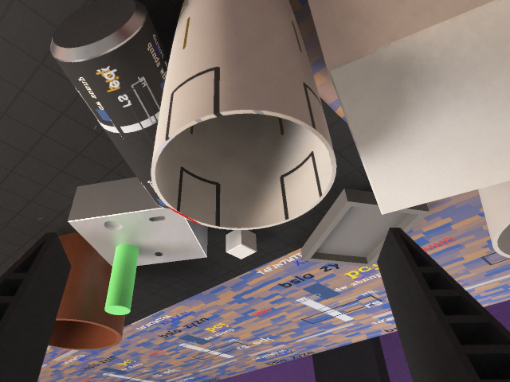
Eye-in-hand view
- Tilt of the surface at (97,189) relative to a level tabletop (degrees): 90
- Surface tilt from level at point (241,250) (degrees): 1
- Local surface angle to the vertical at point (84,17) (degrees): 0
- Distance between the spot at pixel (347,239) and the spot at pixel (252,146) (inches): 9
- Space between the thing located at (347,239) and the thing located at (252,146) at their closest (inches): 6
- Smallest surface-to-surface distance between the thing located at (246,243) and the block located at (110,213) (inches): 1
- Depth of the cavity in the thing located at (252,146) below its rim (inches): 4
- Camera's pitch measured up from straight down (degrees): 52
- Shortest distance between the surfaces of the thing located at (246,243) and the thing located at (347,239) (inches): 2
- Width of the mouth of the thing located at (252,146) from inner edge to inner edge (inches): 3
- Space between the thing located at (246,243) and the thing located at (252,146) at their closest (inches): 7
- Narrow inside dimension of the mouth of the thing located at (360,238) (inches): 3
